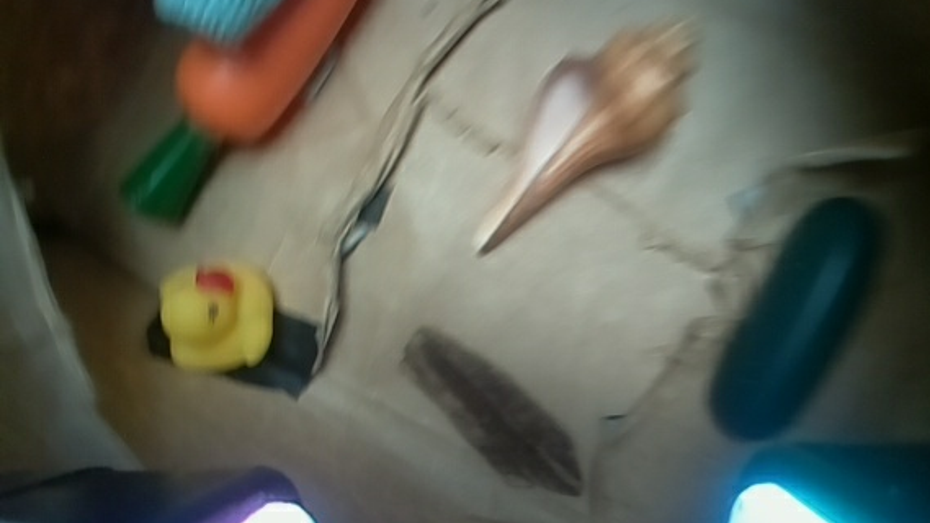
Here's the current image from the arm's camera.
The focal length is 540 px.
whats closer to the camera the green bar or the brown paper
The green bar

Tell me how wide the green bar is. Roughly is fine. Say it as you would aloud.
One inch

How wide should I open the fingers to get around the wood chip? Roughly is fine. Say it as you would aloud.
One inch

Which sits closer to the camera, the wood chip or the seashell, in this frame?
The seashell

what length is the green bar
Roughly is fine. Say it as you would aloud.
Three inches

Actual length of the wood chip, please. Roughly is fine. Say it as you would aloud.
Three inches

